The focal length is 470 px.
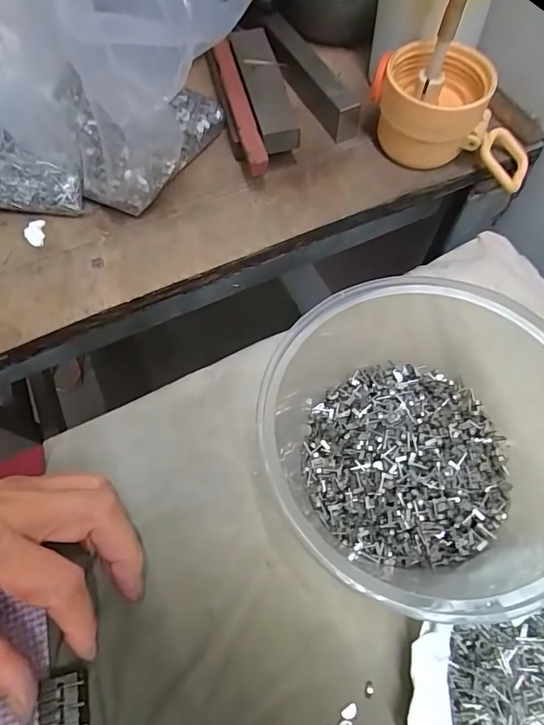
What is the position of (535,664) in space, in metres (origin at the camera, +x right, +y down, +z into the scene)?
(0.115, 0.132, 0.204)

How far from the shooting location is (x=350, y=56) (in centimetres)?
35.6

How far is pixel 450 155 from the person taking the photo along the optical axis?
0.982 ft

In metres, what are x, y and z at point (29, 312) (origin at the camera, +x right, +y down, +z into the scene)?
(-0.139, -0.029, 0.268)

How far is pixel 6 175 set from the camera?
0.965 feet

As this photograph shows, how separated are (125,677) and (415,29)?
0.40 m

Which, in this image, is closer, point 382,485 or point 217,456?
point 382,485

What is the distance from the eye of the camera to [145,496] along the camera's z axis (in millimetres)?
246

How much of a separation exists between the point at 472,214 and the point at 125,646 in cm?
34.7

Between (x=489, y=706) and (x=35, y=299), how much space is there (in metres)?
0.30

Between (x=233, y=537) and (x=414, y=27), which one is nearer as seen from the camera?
(x=233, y=537)

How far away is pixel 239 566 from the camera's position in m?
0.23

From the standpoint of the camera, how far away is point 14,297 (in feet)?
0.89

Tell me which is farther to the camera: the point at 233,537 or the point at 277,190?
the point at 277,190

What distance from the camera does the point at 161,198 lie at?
11.86 inches

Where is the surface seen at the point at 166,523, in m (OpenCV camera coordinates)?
(-0.054, 0.083, 0.239)

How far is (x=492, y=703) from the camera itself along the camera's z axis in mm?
199

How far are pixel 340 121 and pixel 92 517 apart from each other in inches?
10.97

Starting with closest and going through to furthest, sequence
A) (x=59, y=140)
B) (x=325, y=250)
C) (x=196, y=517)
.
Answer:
(x=196, y=517) < (x=59, y=140) < (x=325, y=250)

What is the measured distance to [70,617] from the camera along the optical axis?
194mm

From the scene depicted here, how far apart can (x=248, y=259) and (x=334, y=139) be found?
11.0cm

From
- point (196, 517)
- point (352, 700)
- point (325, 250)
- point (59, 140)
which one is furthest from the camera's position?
point (325, 250)

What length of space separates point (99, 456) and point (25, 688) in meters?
0.11
